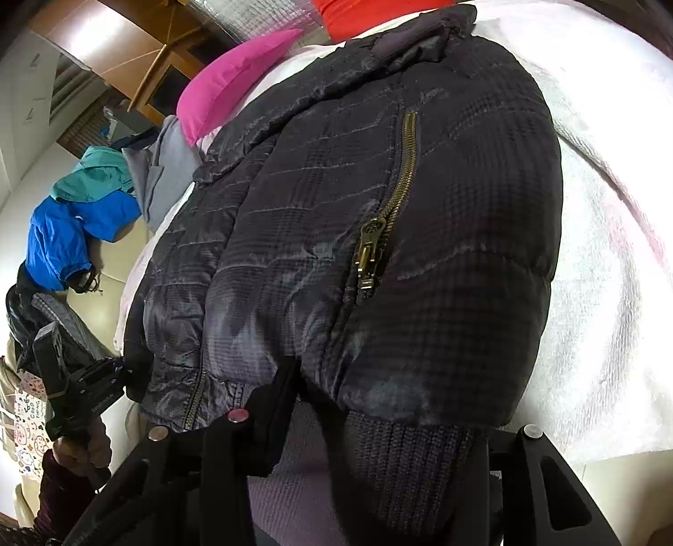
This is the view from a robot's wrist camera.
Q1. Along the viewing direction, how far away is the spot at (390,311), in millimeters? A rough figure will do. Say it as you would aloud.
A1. Ninety-nine millimetres

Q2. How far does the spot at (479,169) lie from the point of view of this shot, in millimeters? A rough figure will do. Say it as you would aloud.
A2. One hundred seven millimetres

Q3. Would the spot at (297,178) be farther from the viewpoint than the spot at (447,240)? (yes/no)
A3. Yes

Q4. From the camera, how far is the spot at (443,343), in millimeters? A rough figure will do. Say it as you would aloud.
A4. Eighty millimetres

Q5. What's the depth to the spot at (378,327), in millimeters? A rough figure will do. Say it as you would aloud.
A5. Ninety-nine millimetres

